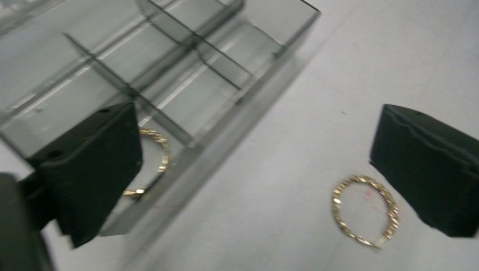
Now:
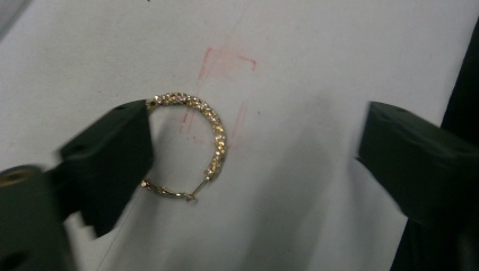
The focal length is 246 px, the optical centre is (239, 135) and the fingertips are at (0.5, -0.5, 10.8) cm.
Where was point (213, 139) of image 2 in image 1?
[387, 211]
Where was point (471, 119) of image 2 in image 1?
out of view
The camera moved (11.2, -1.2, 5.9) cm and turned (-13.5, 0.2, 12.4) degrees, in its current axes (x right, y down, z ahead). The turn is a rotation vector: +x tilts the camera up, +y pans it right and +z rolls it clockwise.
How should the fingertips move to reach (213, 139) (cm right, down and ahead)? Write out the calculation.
Match in image 1: (387, 211)
Lens distortion: small
Without the rotation = (387, 211) rotated by (13.5, -0.2, -12.4) degrees = (388, 119)
Disparity in x = 388 - 213 = 175 px
Pixels from centre = 388 - 239 = 149 px
Depth = (focal length · move right - pixels from centre · move ahead) / disparity = (246 · 11.2 - 149 · 5.9) / 175 = (2755.2 - 879.1) / 175 = 1876.1 / 175 = 10.7 cm
Right of the camera = (x - centre x) · depth / focal length = (213 - 239) · 10.7 / 246 = -1.1 cm
Down from the camera = (y - centre y) · depth / focal length = (139 - 135) · 10.7 / 246 = 0.2 cm
From the fingertips = (right, down, depth) - fingertips = (-1.1, 0.2, 10.7) - (0.5, -0.5, 10.8) = (-1.6, 0.7, -0.1) cm
Would the fingertips close on that exact spot? yes
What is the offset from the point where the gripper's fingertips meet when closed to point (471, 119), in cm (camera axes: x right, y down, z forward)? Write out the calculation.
Match in image 1: out of view, so can't triangulate
Depth by eye ≈ 11.4 cm
Right of the camera ≈ 10.9 cm
Down from the camera ≈ -0.8 cm
From the fingertips = (right, down, depth) - fingertips = (10.9, -0.8, 11.4) - (0.5, -0.5, 10.8) = (10.4, -0.3, 0.6) cm
Would the fingertips close on that exact spot? no
